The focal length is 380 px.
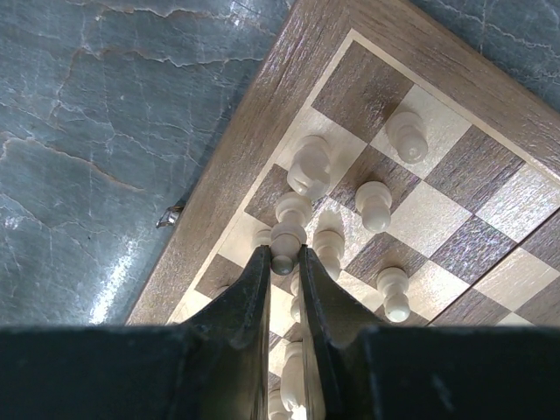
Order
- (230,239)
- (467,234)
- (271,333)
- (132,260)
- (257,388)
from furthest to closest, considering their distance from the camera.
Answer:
1. (132,260)
2. (271,333)
3. (230,239)
4. (467,234)
5. (257,388)

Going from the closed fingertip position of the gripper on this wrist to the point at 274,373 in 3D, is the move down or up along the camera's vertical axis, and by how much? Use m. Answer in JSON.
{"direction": "down", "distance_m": 0.086}

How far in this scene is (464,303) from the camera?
0.637 ft

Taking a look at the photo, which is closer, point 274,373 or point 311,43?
point 311,43

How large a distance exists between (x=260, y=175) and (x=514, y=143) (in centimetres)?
11.0

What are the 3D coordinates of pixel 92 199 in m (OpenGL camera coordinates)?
(-0.112, 0.006, -0.228)

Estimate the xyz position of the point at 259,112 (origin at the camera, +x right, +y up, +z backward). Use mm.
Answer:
(-9, 43, -165)

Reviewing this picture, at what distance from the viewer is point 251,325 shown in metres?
0.076

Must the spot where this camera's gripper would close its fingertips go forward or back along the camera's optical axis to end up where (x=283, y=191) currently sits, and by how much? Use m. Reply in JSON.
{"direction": "forward", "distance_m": 0.031}

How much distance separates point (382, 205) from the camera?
0.160 meters

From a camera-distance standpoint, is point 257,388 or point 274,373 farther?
point 274,373

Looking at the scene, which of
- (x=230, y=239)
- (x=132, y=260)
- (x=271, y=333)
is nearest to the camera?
(x=230, y=239)

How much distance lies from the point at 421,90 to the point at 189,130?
116mm

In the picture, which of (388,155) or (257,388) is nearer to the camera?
(257,388)

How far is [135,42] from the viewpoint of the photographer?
18.3 centimetres

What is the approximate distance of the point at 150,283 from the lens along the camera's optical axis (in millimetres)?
220

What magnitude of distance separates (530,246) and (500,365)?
0.174 meters

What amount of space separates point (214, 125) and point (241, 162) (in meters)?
0.033

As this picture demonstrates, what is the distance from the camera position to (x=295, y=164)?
0.141 meters

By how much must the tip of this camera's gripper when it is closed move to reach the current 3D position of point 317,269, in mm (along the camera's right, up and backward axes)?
(9, 0, 36)

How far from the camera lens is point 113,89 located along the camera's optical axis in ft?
0.640

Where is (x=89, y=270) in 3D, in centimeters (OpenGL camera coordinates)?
(-12.7, -4.1, -25.5)

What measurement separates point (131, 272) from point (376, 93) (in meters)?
0.190

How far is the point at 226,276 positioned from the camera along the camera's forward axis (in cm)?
20.9

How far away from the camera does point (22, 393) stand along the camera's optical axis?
3.1 cm

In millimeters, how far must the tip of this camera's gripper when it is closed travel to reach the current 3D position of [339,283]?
62

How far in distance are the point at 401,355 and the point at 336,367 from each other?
1.9cm
